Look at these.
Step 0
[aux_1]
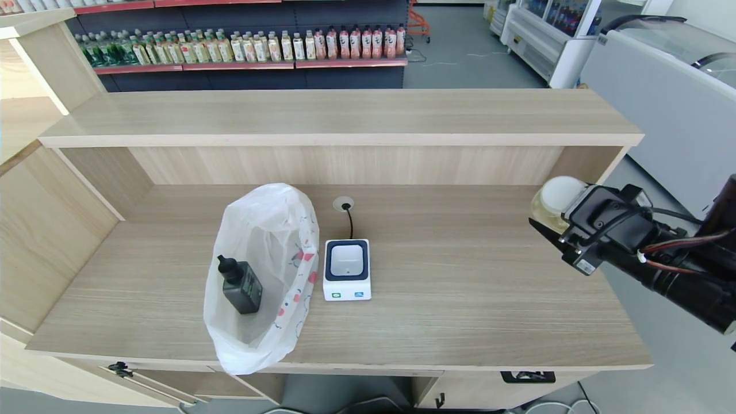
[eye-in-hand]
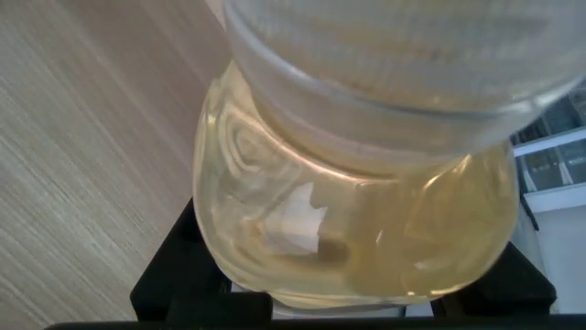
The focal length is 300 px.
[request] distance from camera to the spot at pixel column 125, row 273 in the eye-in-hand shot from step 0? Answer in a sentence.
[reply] The camera is 29.8 cm from the spot at pixel column 125, row 273 in the eye-in-hand shot from step 0.
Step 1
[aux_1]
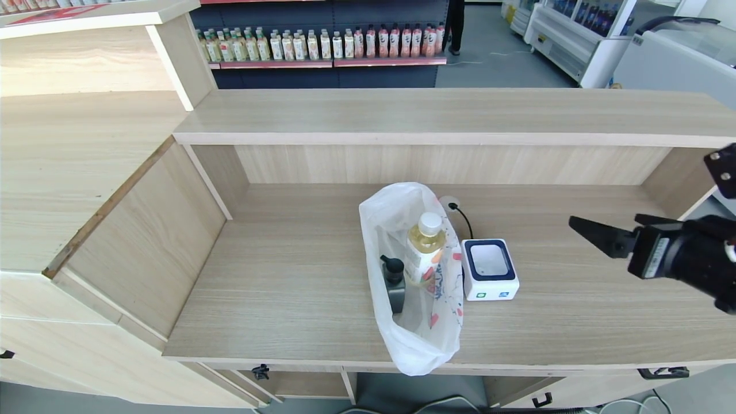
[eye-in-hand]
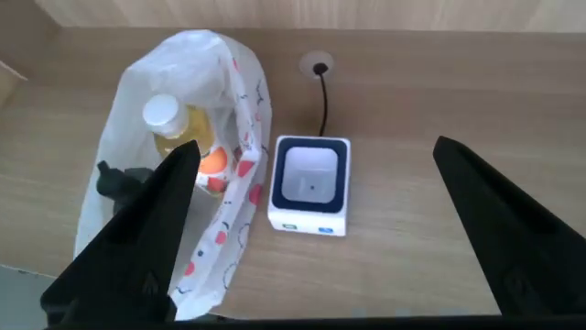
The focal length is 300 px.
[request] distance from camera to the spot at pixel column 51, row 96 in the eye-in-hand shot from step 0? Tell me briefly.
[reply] Estimated at 29.8 cm.
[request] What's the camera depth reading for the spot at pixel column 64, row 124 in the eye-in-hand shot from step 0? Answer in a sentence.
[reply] The depth is 29.9 cm.
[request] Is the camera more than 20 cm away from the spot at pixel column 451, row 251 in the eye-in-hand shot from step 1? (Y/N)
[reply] Y.
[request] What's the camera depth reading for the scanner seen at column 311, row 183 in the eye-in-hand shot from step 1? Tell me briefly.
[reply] About 35.6 cm from the camera.
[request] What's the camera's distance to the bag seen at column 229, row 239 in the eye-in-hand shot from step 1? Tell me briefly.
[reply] Estimated at 35.3 cm.
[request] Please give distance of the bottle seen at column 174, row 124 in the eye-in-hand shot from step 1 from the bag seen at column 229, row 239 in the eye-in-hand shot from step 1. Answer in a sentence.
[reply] The distance is about 14.9 cm.
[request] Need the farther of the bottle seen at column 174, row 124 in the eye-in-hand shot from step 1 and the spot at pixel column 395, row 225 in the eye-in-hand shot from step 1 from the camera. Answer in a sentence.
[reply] The more distant is the spot at pixel column 395, row 225 in the eye-in-hand shot from step 1.
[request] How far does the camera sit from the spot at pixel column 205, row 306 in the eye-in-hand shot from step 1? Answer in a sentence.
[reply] It's 33.8 cm away.
